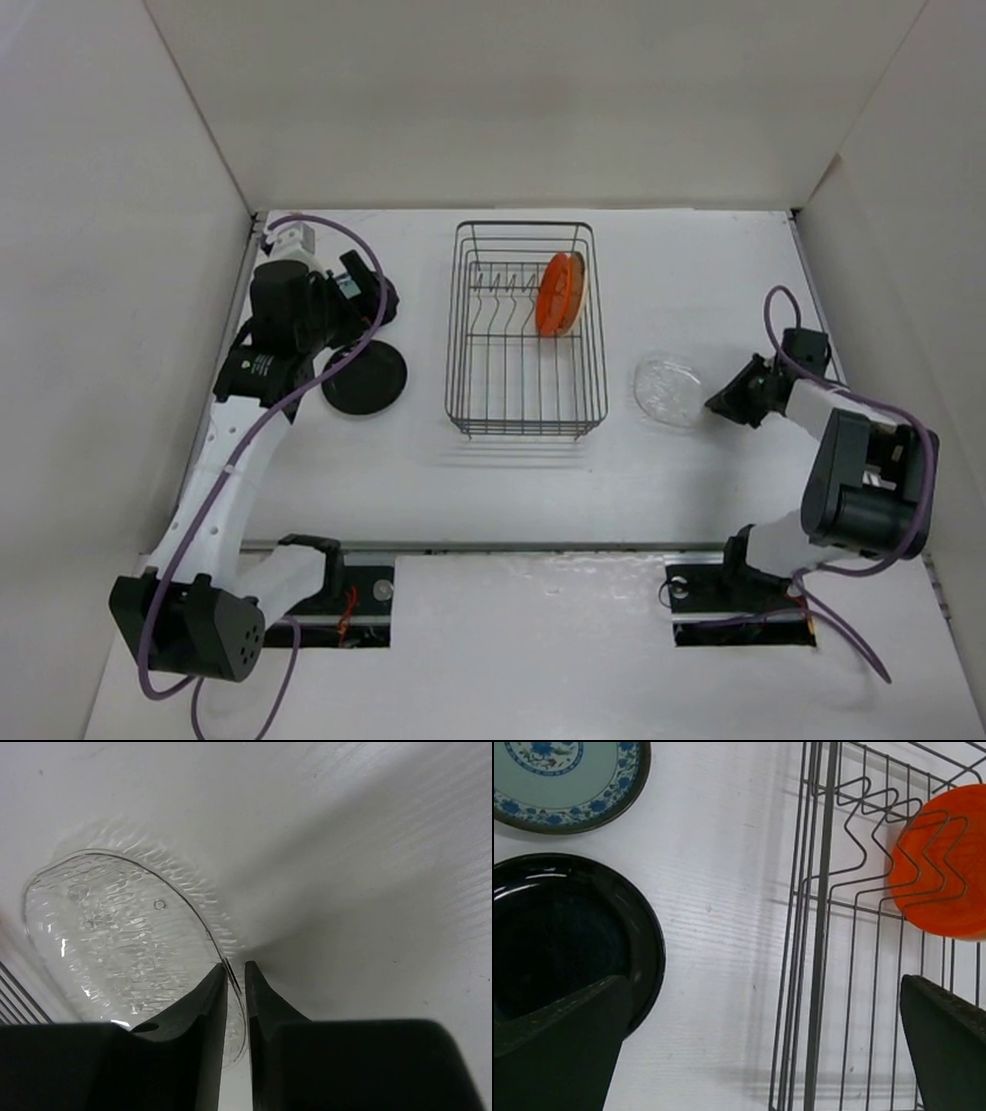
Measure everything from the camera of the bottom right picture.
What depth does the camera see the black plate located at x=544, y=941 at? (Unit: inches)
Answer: Around 13.4 inches.
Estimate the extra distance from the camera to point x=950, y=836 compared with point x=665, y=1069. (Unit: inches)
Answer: Around 2.7 inches.
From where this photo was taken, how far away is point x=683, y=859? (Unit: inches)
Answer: Around 15.5 inches.
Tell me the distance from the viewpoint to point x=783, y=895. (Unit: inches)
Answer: Around 16.9 inches.
